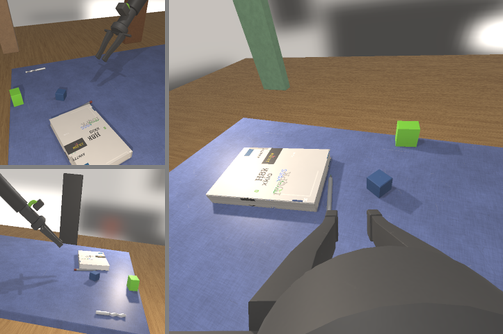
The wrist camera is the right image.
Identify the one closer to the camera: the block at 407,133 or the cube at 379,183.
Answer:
the cube
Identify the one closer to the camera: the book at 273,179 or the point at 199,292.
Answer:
the point at 199,292
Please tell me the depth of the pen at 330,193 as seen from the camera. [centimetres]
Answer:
roughly 33.9 cm
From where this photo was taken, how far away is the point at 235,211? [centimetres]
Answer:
roughly 34.1 cm
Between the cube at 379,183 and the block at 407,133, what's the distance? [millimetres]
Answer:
roughly 153 mm
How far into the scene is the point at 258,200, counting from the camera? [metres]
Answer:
roughly 0.329 m
